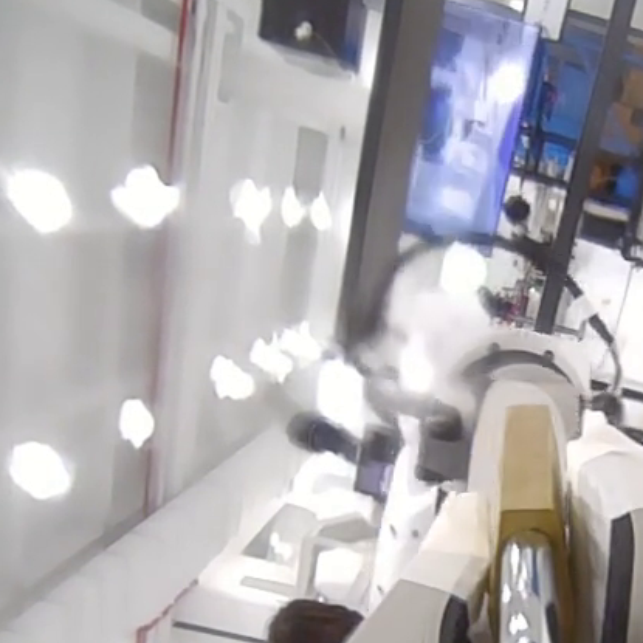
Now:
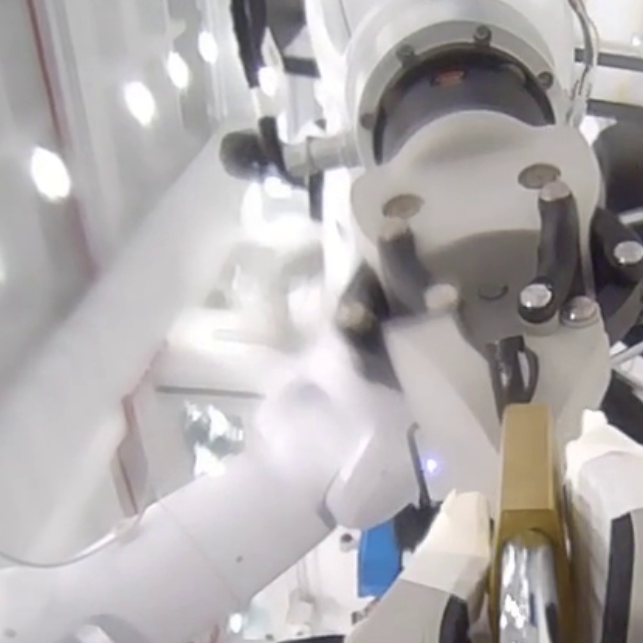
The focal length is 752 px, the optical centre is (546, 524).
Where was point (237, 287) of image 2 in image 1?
[276, 541]
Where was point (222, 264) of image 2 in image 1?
[267, 520]
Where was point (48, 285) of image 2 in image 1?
[103, 516]
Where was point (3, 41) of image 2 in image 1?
[130, 312]
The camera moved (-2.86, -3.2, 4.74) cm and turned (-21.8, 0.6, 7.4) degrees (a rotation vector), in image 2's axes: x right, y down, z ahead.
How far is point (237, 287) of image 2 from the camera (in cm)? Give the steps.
Match in image 1: (276, 541)
Lens distortion: small
With the camera's turn undone = (276, 541) rotated by (21.8, -0.6, -7.4) degrees = (236, 282)
Disparity in y = 282 - 287 = -5 px, too small to triangulate
Depth by eye ~ 505.1 cm
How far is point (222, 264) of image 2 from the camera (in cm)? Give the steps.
Match in image 1: (267, 520)
Lens distortion: small
With the camera's turn undone = (267, 520) rotated by (21.8, -0.6, -7.4) degrees = (221, 260)
Disparity in y = 260 - 264 = -4 px, too small to triangulate
Depth by eye ~ 502.5 cm
